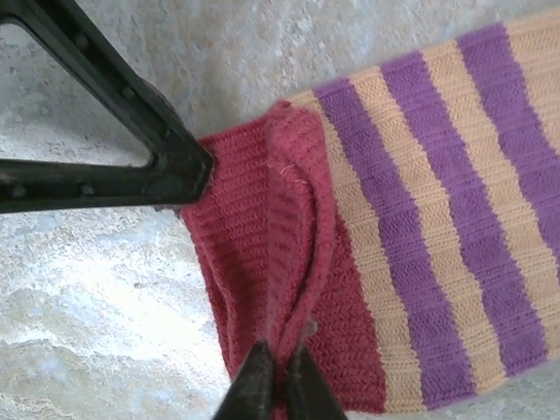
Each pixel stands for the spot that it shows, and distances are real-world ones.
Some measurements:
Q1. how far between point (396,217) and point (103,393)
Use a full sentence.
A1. The straight-line distance between point (396,217) and point (103,393) is 11.8 centimeters.

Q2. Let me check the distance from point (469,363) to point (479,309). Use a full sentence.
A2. The segment joining point (469,363) and point (479,309) has a length of 1.5 centimeters.

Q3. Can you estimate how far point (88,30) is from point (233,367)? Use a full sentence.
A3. The distance from point (233,367) to point (88,30) is 10.0 centimeters.

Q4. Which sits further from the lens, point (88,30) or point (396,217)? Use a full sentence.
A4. Comparing point (88,30) and point (396,217), the more distant object is point (396,217).

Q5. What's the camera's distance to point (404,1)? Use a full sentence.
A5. In this image, the depth of point (404,1) is roughly 12.8 centimeters.

